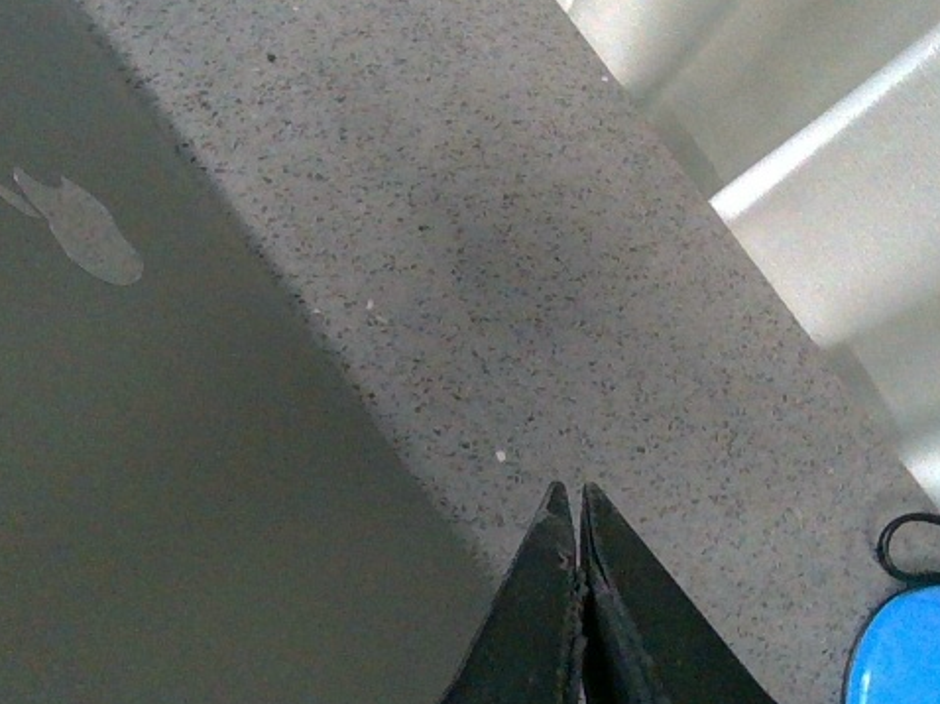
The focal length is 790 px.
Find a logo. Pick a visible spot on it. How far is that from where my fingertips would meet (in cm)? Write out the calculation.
Where the fingertips would meet: pixel (550, 504), depth ≈ 10.0 cm
Logo: pixel (87, 234), depth ≈ 25.0 cm
Ahead = object depth - fingertip depth = 25.0 - 10.0 = 15.0 cm
Right of the fingertips ≈ -13.7 cm
Down from the fingertips ≈ -5.3 cm
Distance = sqrt(ahead^2 + right^2 + down^2) = sqrt(15.0^2 + (-13.7)^2 + (-5.3)^2) = 21.0 cm
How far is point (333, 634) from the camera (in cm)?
23.0
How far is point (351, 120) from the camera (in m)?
0.323
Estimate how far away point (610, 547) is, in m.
0.083
